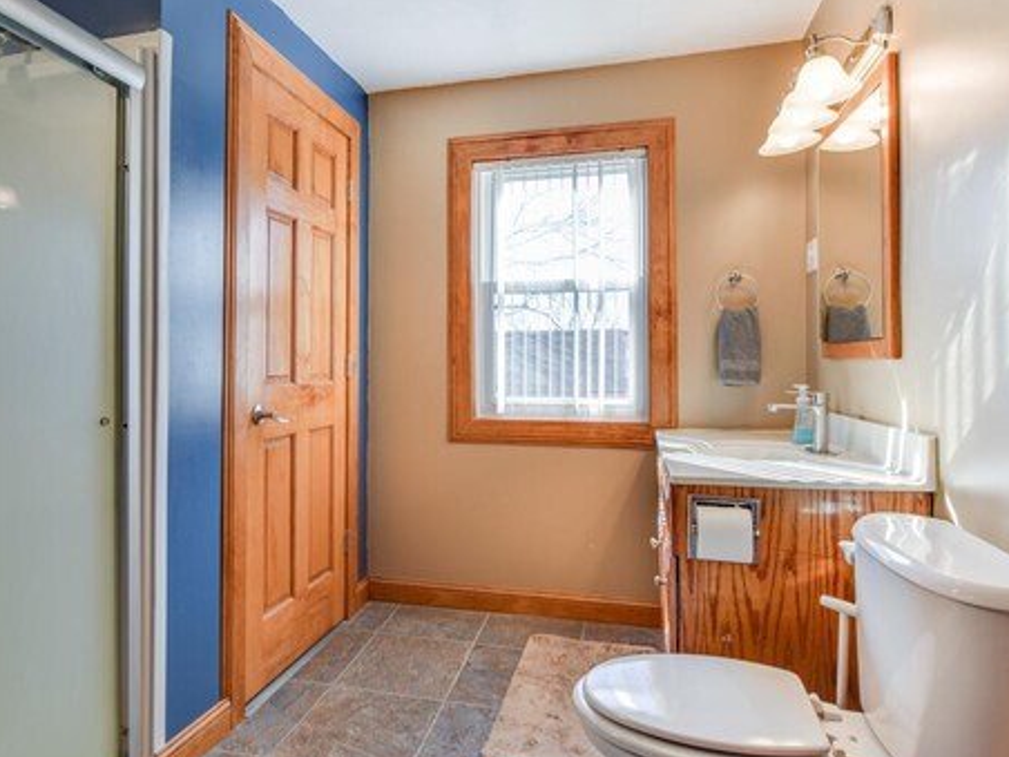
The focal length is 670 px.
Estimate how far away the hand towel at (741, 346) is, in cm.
260.5
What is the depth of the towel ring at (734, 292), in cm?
264.3
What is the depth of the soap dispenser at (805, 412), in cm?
216.2
